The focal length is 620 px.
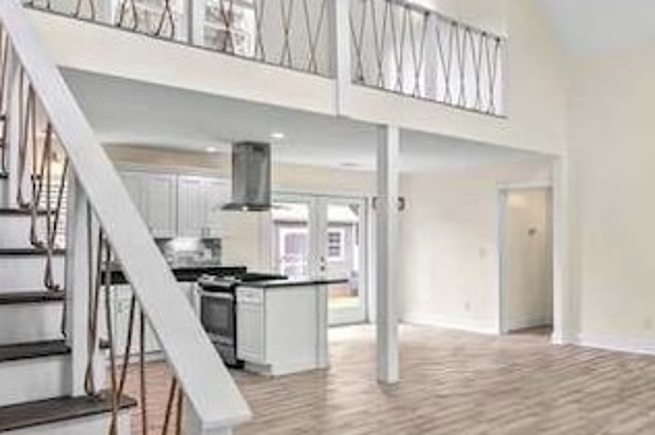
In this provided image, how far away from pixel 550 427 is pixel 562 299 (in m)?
3.56

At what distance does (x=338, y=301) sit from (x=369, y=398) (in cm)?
462

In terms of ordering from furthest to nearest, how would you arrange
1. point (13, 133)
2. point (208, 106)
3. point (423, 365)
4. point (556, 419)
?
point (423, 365)
point (208, 106)
point (556, 419)
point (13, 133)

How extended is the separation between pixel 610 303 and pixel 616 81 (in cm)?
264

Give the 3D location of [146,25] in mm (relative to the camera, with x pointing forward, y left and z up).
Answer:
(7568, 1948, 2142)

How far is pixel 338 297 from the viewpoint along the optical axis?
9.70m

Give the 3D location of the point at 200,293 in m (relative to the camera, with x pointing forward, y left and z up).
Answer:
(7.14, 1.33, -0.84)

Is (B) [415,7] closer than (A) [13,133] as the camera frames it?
No

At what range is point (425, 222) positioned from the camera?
9544 mm

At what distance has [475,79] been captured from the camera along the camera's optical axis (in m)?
6.75

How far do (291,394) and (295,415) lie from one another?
66 centimetres

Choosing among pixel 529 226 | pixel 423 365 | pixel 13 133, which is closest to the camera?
pixel 13 133

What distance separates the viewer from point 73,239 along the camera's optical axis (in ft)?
7.36

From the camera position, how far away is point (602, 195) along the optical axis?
6.97 metres

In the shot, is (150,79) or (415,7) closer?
(150,79)

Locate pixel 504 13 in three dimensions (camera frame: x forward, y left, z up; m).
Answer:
(6.74, -2.00, 2.28)

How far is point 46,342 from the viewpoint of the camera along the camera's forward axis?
240cm

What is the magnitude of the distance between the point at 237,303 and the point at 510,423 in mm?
3247

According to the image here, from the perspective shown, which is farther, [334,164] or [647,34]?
[334,164]

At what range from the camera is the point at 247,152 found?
6.87 metres

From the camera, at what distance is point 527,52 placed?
693 centimetres

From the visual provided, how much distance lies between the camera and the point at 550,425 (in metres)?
4.05

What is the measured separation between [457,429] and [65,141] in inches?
121
